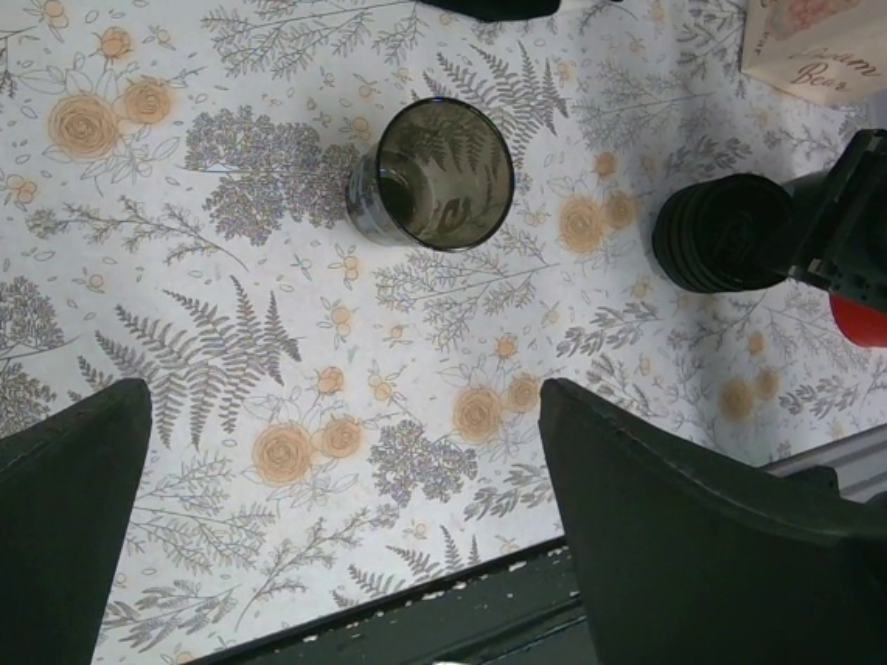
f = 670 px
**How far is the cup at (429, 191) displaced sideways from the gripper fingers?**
Roughly 52 mm right.

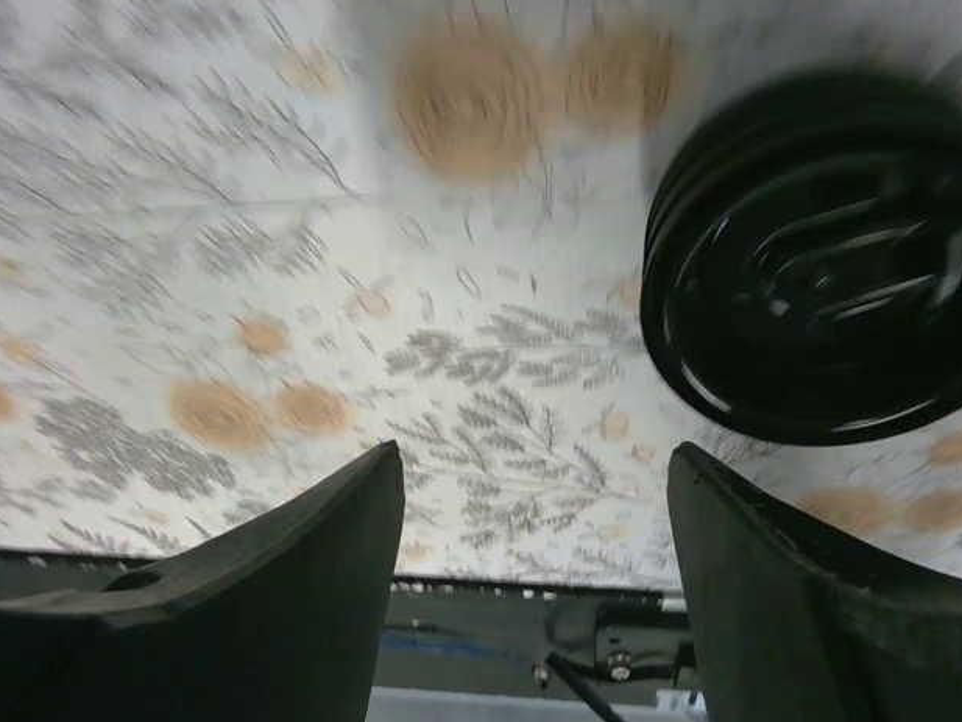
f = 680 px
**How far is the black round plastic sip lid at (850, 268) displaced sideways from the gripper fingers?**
Roughly 78 mm right.

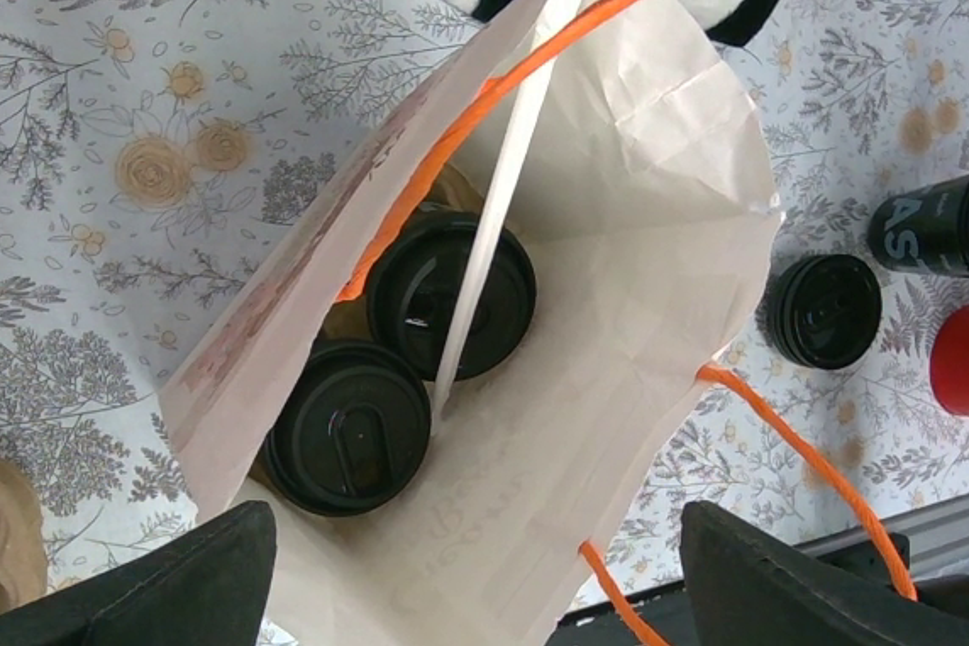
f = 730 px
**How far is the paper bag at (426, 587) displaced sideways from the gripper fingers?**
Roughly 25 mm left.

